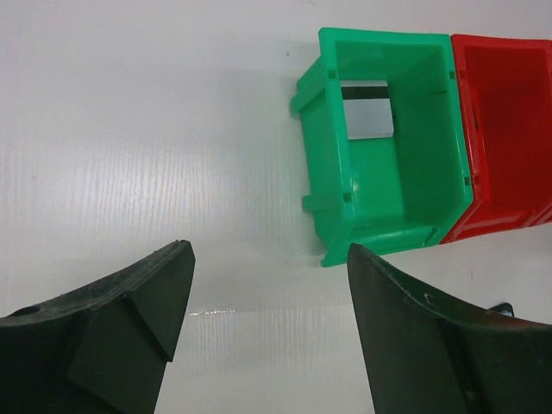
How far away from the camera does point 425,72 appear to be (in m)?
0.290

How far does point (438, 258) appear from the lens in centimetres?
35.8

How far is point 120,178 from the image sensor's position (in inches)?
10.59

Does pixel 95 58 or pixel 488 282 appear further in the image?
pixel 488 282

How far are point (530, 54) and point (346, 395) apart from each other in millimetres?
360

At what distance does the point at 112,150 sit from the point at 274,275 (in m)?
0.171

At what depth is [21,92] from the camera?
252 mm

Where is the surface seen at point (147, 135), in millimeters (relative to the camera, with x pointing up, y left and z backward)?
(61, 109, -277)

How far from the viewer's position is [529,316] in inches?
15.51

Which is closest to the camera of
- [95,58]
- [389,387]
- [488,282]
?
[389,387]

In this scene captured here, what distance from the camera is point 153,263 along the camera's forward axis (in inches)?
4.38

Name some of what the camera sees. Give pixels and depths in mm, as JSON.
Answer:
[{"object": "green bin", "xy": [405, 208], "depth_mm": 334}, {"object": "greyish card", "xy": [369, 114], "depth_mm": 328}]

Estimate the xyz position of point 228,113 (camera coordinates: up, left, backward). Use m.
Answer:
(0.085, 0.045, -0.297)

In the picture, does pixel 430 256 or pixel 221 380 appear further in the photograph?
pixel 430 256

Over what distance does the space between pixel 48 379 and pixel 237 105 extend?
0.270 meters

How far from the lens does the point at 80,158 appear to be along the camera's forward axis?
26.1 centimetres

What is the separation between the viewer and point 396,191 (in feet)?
1.108

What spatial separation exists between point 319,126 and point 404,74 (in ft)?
0.375
